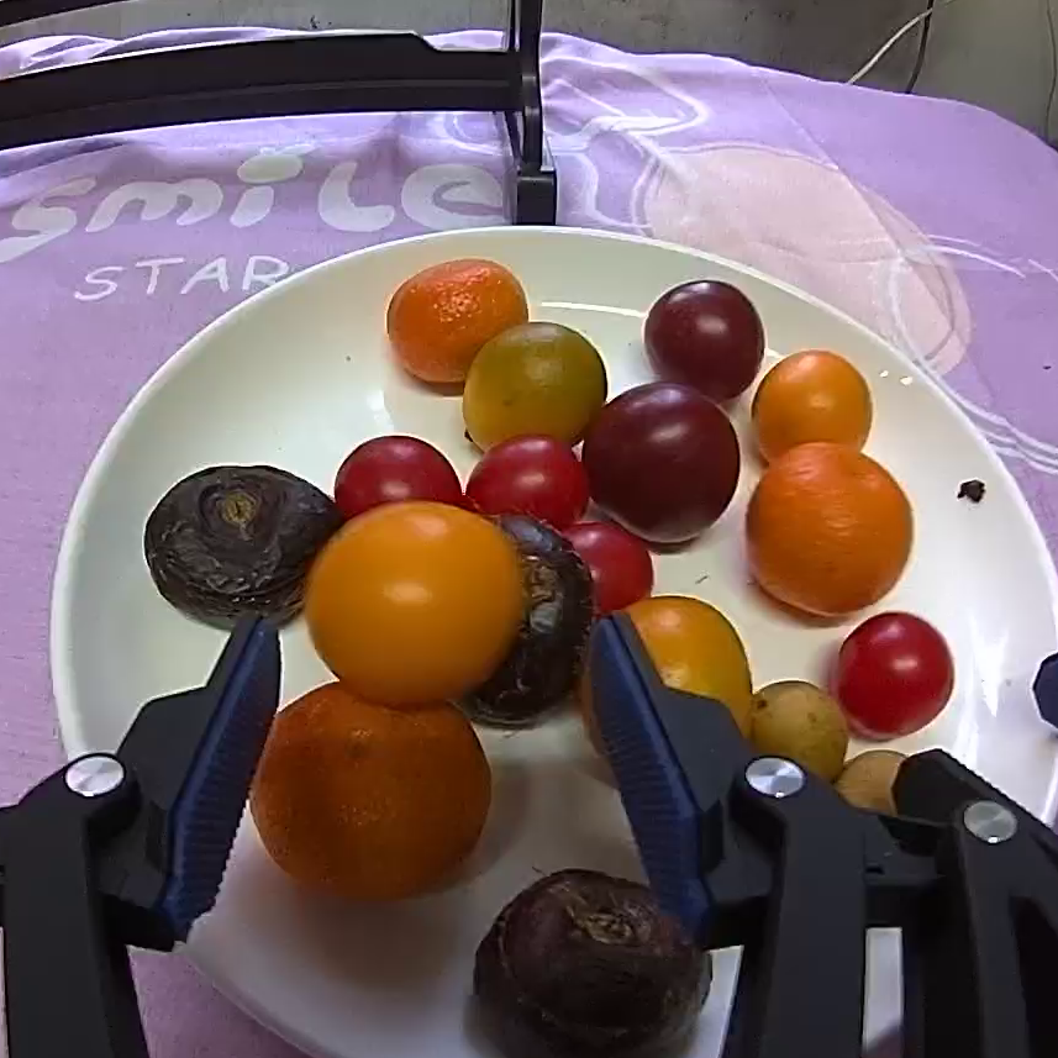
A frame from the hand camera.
Q1. If this photo were mirrored side-to-side, on which side of centre would the orange fruit at 370,799 be: left or right?
A1. right

Q2. Would cropping away the left half of the photo leave the part of the white plate at 289,382 in it?
A2. no

Q3. In which direction, right or left, would the white plate at 289,382 travel across the frame if it were brought toward the middle?
A3. right

